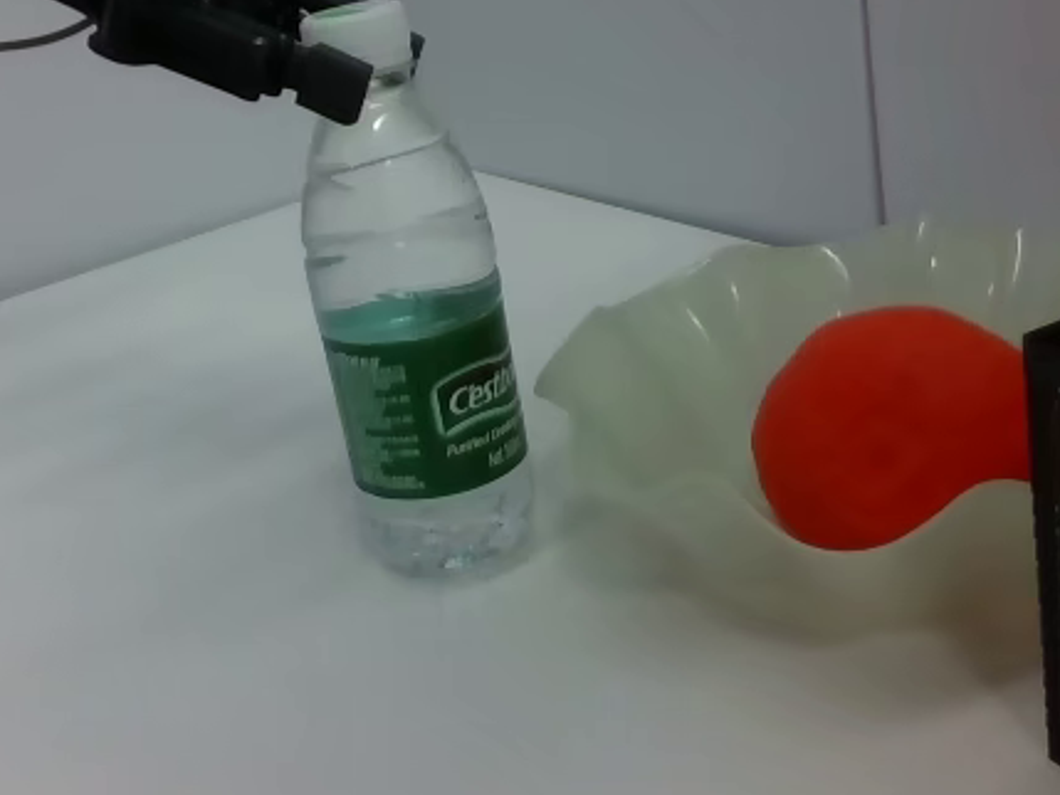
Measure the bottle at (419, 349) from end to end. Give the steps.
Actual size ≈ 18.1 cm
Edge pixels: (351, 5), (464, 572)
Apparent size = √((464 - 351)² + (572 - 5)²) = 578 px
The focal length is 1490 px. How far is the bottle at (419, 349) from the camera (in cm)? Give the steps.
Distance from the camera = focal length × actual size / apparent size = 1490 × 18.1 / 578 = 46.7 cm
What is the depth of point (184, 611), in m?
0.508
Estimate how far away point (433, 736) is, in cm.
41.4
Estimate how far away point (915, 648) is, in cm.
40.8
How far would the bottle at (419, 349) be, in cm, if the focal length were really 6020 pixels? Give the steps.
Distance from the camera = focal length × actual size / apparent size = 6020 × 18.1 / 578 = 188.5 cm
